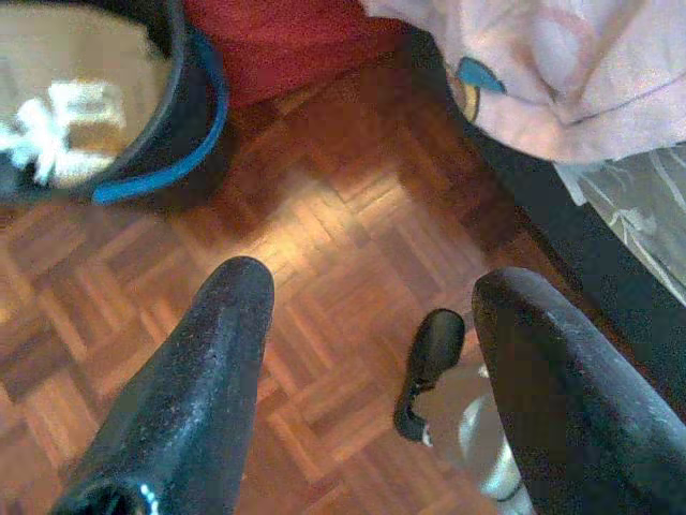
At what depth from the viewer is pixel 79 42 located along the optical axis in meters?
0.454

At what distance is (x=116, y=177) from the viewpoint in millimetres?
389

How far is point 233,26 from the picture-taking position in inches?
18.76

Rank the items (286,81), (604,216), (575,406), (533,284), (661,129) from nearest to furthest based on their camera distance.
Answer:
(575,406) → (533,284) → (661,129) → (604,216) → (286,81)

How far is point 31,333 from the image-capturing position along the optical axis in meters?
0.676

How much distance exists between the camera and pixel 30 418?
0.676 meters

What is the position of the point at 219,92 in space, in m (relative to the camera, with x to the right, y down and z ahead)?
(-0.141, -0.188, 0.497)

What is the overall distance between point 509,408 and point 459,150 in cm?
60.7

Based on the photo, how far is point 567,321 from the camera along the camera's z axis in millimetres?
74

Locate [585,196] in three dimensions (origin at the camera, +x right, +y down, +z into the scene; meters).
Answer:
(0.246, -0.060, 0.434)

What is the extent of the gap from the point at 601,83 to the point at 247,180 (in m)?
0.490

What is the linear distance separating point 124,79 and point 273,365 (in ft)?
1.379

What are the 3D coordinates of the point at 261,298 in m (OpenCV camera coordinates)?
(-0.017, 0.009, 0.090)

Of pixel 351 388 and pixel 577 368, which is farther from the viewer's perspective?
pixel 351 388

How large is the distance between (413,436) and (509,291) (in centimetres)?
58.5

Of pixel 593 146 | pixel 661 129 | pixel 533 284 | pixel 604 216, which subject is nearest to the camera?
pixel 533 284

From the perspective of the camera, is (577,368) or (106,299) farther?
(106,299)

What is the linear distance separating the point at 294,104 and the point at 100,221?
1.142 feet

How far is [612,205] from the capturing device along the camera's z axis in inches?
16.37

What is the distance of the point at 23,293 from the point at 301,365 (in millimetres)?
449

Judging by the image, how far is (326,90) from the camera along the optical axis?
65.7 cm

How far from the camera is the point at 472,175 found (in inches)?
25.36

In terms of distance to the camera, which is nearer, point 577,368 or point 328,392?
point 577,368
